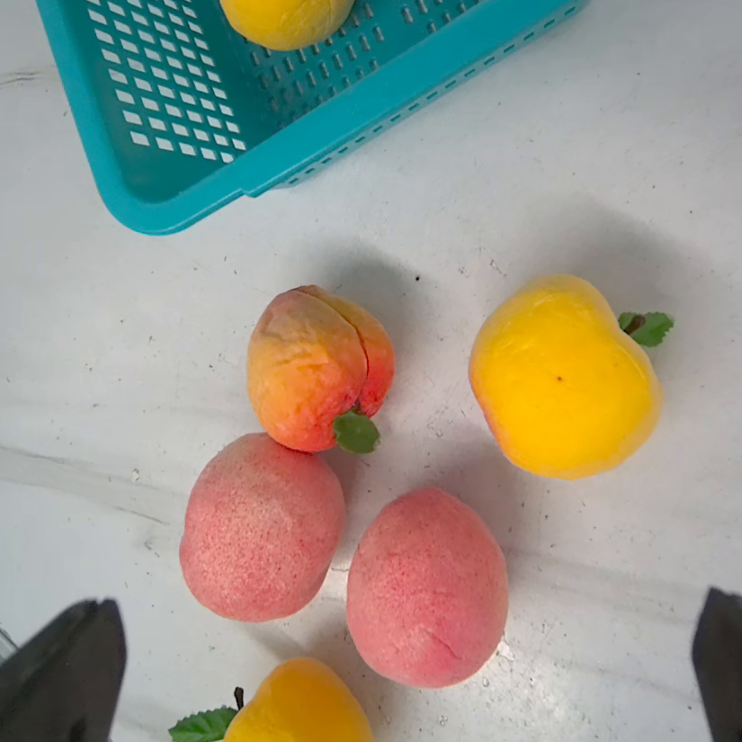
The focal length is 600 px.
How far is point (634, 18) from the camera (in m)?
0.30
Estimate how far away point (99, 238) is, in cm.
38.7
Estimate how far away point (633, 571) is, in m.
0.28
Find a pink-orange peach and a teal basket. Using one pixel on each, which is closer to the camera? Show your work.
Pink-orange peach: at (266, 510), depth ~ 26.6 cm
Teal basket: at (206, 117), depth ~ 32.1 cm
Comparison: 26.6 < 32.1
Closer: pink-orange peach
